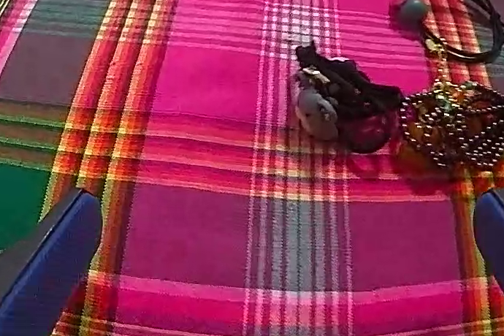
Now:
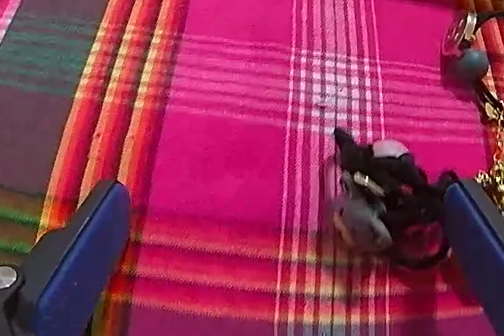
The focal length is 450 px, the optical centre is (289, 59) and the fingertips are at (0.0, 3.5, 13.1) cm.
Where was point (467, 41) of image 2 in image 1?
out of view
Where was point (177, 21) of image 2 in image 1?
out of view
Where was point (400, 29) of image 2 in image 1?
out of view
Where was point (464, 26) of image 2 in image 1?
out of view
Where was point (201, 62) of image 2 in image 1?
[195, 12]
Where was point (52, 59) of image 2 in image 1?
[77, 14]
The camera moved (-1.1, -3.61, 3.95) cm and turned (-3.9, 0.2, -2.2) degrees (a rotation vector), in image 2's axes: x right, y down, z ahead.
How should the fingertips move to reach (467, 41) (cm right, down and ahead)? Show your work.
Match in image 1: out of view, so can't triangulate
Depth ≈ 15.9 cm
Right of the camera ≈ 6.7 cm
Down from the camera ≈ -0.7 cm
From the fingertips = (right, down, depth) − fingertips = (6.7, -0.7, 15.9) − (0.0, 3.5, 13.1) = (6.7, -4.2, 2.8) cm
Between the fingers? no
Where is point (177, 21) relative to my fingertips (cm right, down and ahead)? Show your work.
Match in image 1: out of view, so can't triangulate
Depth ≈ 15.8 cm
Right of the camera = (x − centre x) × depth ÷ focal length = (177 − 289) × 15.8 ÷ 450 = -3.9 cm
Down from the camera = (y − centre y) × depth ÷ focal length = (21 − 59) × 15.8 ÷ 450 = -1.3 cm
From the fingertips = (right, down, depth) − fingertips = (-3.9, -1.3, 15.8) − (0.0, 3.5, 13.1) = (-3.9, -4.8, 2.7) cm
Between the fingers? no
